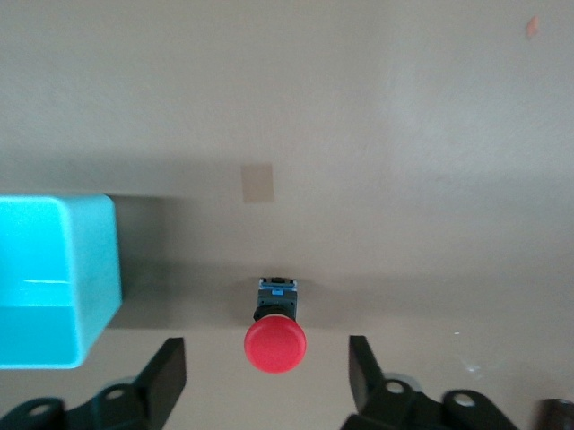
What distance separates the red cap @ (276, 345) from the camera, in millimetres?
about 209 mm
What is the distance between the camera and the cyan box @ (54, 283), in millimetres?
about 275 mm
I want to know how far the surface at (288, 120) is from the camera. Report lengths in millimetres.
about 253 mm
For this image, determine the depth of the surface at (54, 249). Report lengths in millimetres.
about 270 mm
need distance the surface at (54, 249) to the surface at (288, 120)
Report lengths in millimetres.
about 208 mm
